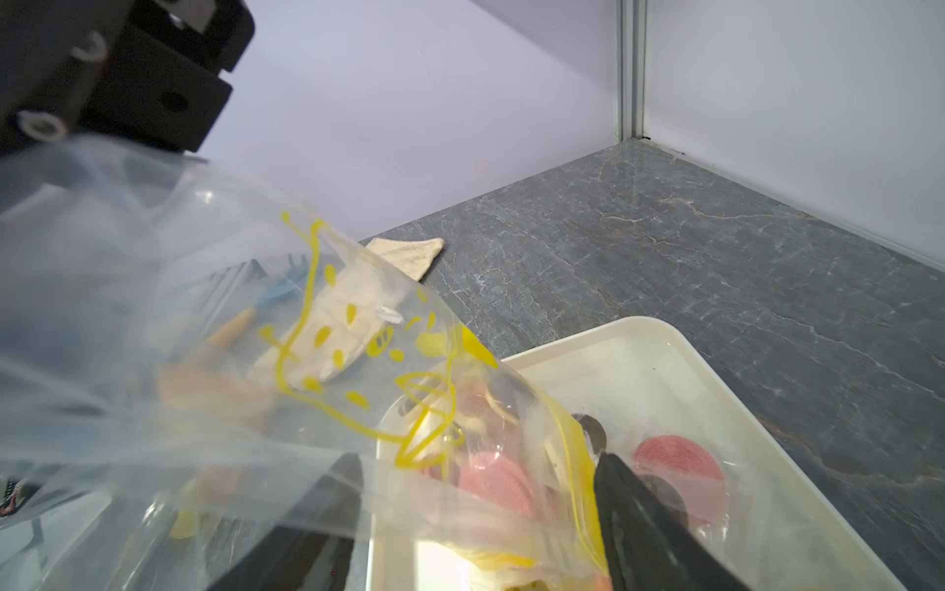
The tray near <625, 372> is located 18 cm from the end effector's fingertips.
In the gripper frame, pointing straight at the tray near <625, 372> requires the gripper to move down.
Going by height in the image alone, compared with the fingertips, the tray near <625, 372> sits higher.
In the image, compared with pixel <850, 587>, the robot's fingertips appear higher.
